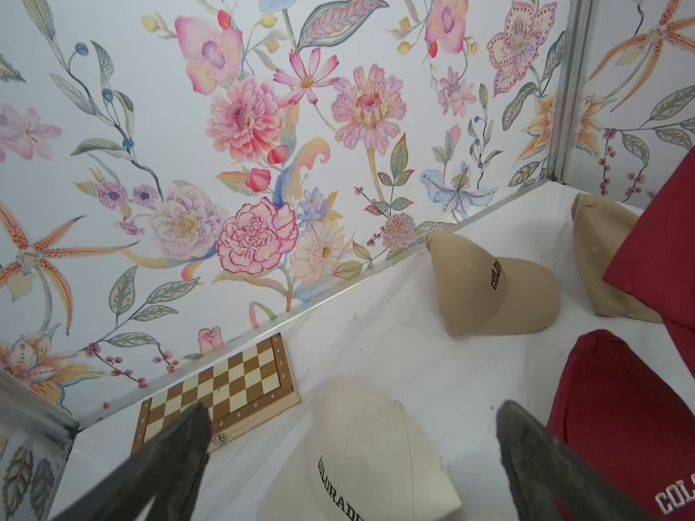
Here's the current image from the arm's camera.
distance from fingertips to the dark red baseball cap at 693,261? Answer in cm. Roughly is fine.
20 centimeters
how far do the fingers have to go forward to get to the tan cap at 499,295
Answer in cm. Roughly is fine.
33 centimeters
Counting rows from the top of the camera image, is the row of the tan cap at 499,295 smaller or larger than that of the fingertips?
Smaller
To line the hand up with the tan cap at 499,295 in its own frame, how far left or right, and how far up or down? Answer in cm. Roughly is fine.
Right 23 centimeters, then down 18 centimeters
